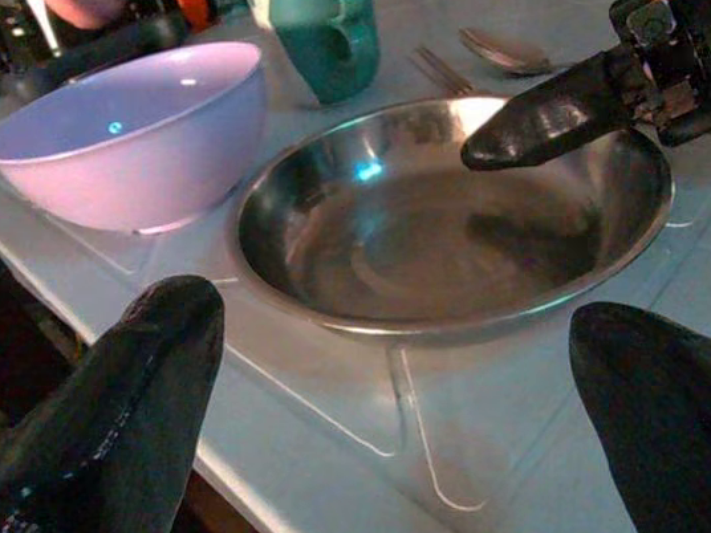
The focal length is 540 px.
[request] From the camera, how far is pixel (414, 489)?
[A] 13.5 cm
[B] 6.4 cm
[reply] [A] 13.5 cm
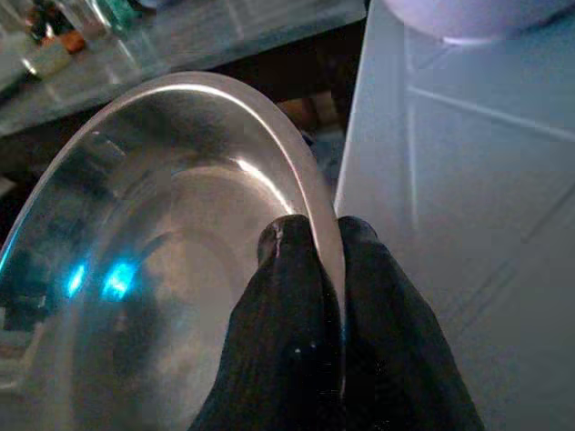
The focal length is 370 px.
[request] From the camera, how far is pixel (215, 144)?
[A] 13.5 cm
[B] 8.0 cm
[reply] [A] 13.5 cm
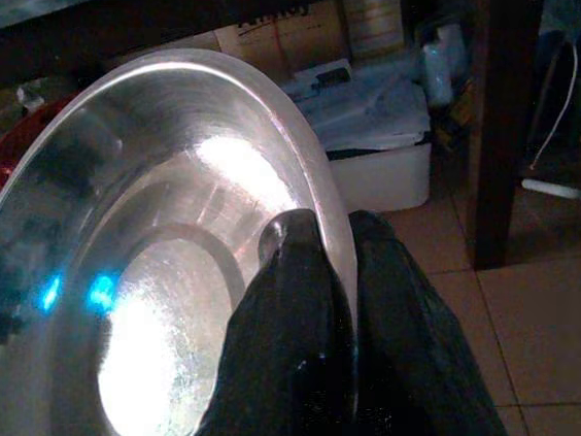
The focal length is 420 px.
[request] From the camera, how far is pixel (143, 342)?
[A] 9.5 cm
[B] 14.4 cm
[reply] [B] 14.4 cm
